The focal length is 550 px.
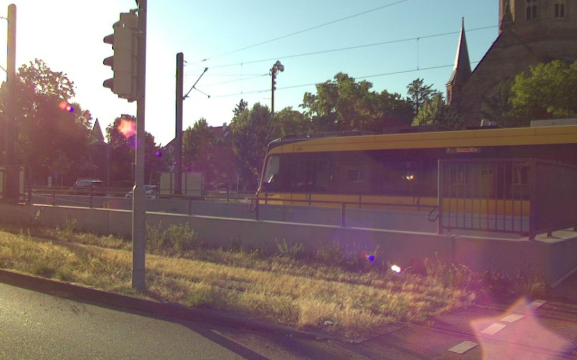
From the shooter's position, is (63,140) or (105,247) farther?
(63,140)

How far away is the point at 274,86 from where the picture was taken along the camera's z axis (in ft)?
163

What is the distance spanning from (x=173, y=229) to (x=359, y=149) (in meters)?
9.54

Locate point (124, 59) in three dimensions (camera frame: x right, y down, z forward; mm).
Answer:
(-1981, -1420, 6399)

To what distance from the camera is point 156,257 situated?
394 inches

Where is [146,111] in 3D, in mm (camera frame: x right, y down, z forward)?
(-1774, -832, 6653)

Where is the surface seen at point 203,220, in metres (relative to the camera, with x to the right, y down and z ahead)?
(-1.88, 0.87, 11.86)

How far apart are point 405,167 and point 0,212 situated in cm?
1383

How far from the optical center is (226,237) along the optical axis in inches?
450

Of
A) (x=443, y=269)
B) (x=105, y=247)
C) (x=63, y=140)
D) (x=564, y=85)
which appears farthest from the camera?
(x=63, y=140)

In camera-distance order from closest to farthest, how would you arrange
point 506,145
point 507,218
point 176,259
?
1. point 176,259
2. point 507,218
3. point 506,145

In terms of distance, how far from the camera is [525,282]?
806 cm

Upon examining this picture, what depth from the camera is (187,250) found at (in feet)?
36.9

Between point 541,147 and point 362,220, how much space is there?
218 inches

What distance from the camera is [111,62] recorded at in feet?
20.7

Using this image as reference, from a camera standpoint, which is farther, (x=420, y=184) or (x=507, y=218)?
(x=420, y=184)

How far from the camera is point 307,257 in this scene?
10147mm

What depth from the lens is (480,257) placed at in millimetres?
8473

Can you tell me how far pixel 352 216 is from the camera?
736 inches

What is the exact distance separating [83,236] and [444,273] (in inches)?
351

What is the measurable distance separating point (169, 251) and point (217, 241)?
1070 mm

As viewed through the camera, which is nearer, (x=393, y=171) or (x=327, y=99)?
(x=393, y=171)

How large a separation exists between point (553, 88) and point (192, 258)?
57139 millimetres
